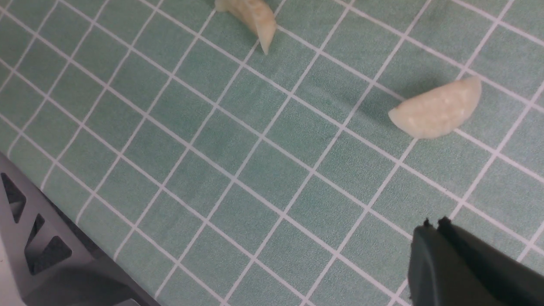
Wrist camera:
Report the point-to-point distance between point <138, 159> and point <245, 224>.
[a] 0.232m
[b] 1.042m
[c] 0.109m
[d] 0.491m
c

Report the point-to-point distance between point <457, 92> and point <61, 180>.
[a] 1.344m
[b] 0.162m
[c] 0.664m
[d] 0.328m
d

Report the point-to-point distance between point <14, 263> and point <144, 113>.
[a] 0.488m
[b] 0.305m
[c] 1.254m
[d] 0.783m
b

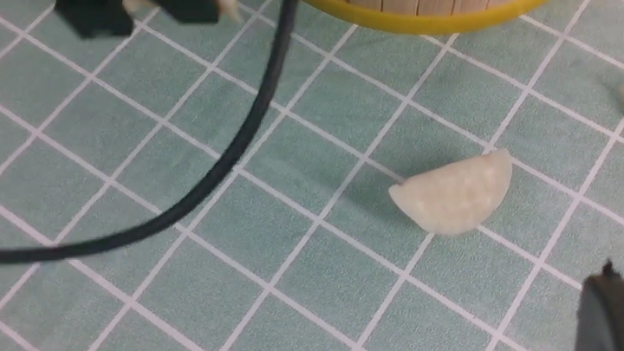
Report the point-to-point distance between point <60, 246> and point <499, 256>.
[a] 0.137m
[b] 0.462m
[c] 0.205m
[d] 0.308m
c

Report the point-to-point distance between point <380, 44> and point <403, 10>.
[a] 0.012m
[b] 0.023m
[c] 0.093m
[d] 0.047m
b

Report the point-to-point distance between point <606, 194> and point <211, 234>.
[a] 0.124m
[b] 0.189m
b

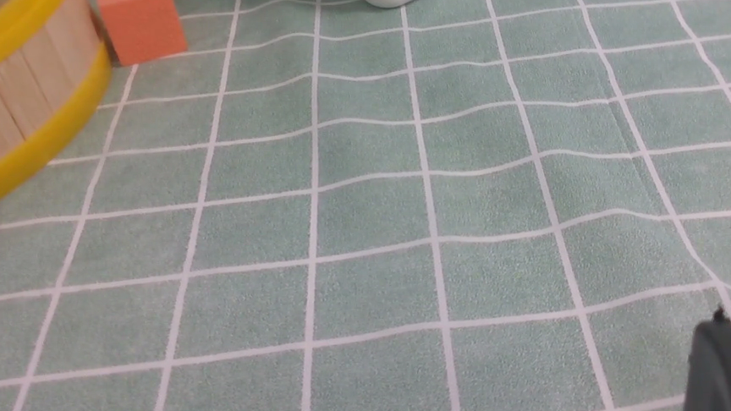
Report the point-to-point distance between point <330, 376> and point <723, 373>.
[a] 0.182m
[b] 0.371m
a

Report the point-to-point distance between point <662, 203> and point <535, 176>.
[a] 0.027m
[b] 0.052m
b

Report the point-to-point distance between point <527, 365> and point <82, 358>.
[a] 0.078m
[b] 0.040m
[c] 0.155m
c

